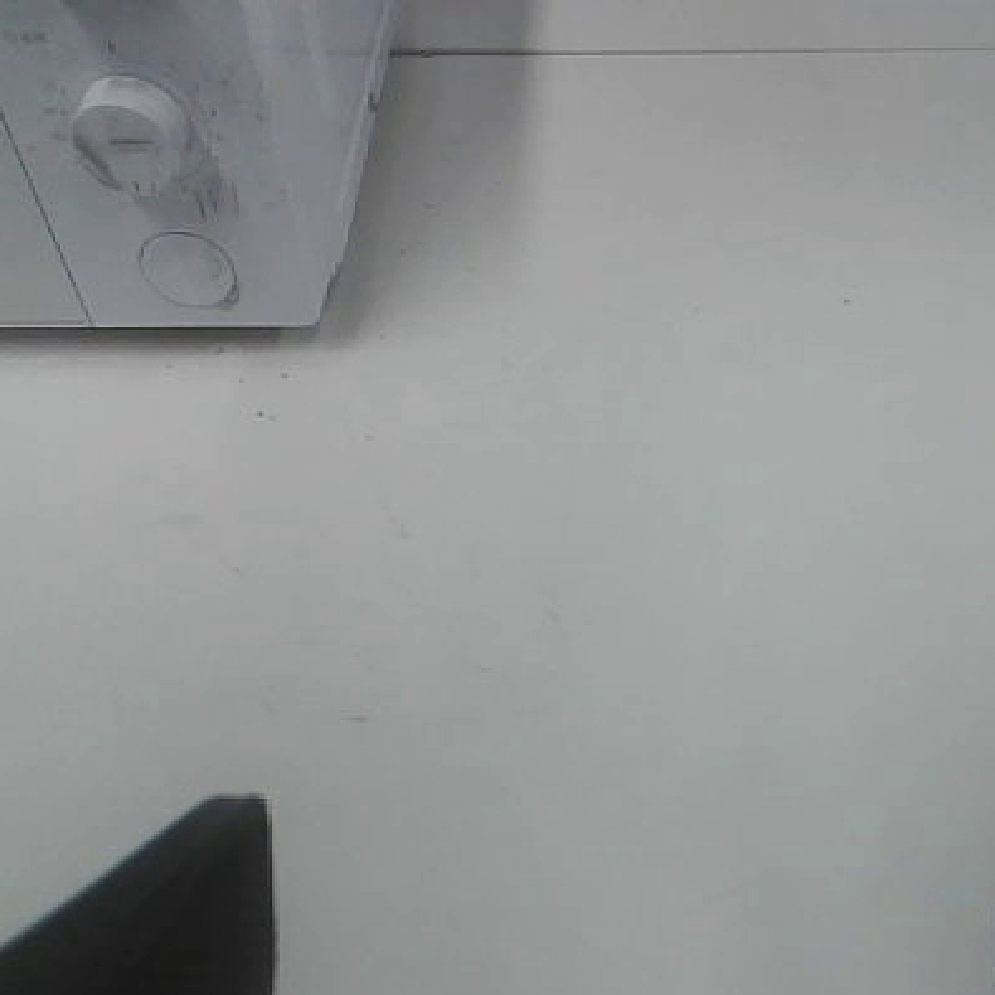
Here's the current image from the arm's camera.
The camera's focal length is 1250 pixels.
State the lateral offset of the knob seen at (134, 139) with respect to the gripper tips. Roughly is fine. -> 0.17 m to the left
Operator here: in the gripper camera, should I jog up or down to aim at the knob seen at (134, 139)? -> up
Determine the axial distance between the fingertips and the knob seen at (134, 139). Roughly is fine. -> around 0.36 m
